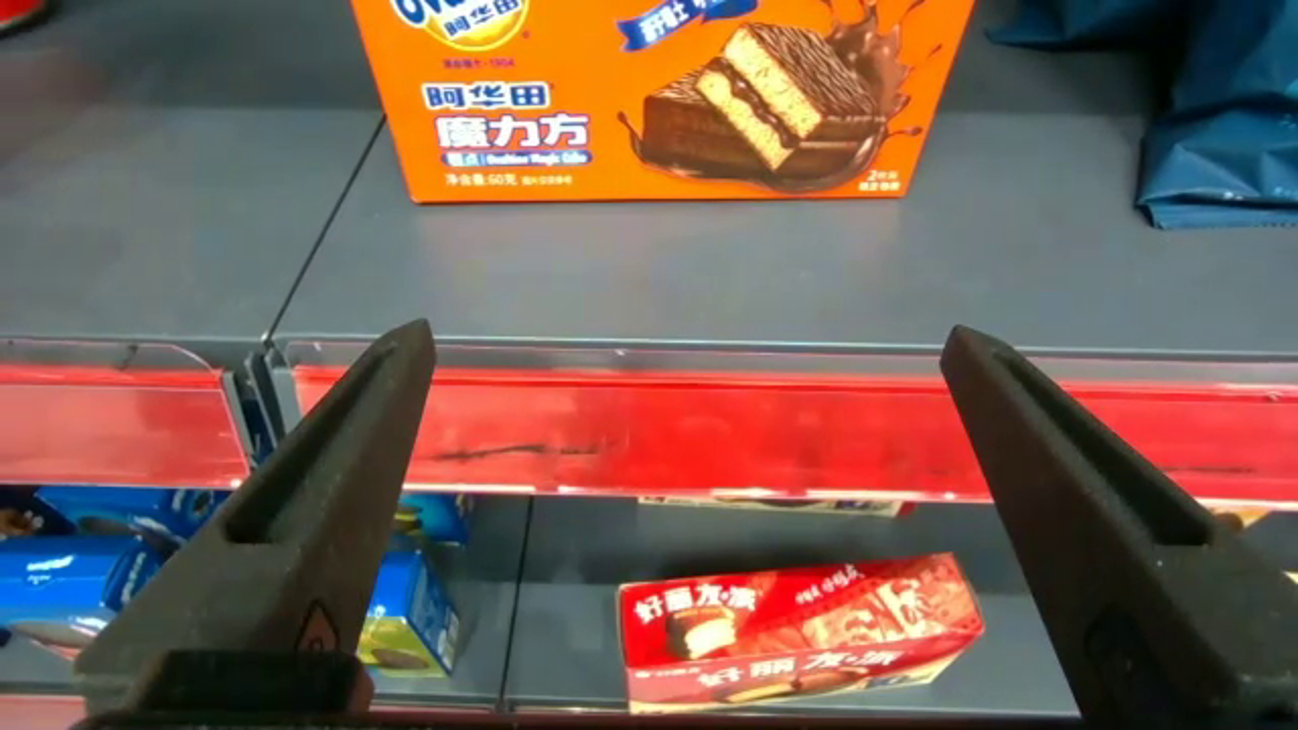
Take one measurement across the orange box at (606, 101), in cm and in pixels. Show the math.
Physical span ~ 17.3 cm
Edges: (384, 101), (938, 101)
Span in pixels = 938 - 384 = 554 px
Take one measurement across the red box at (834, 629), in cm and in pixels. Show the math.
Physical span ~ 23.6 cm
Edges: (625, 651), (978, 614)
Span in pixels = sqrt((978 - 625)**2 + (651 - 614)**2) = 355 px
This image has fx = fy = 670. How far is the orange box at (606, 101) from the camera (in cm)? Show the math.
Depth = focal length * physical span / span in pixels = 670 * 17.3 / 554 = 20.9 cm
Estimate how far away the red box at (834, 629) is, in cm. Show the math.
Depth = focal length * physical span / span in pixels = 670 * 23.6 / 355 = 44.5 cm
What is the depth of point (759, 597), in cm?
44.7
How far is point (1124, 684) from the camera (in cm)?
7.6
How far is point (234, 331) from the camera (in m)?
0.197
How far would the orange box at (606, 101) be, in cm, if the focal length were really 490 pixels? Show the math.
Depth = focal length * physical span / span in pixels = 490 * 17.3 / 554 = 15.3 cm
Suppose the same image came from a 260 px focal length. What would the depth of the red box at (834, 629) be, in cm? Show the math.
Depth = focal length * physical span / span in pixels = 260 * 23.6 / 355 = 17.3 cm
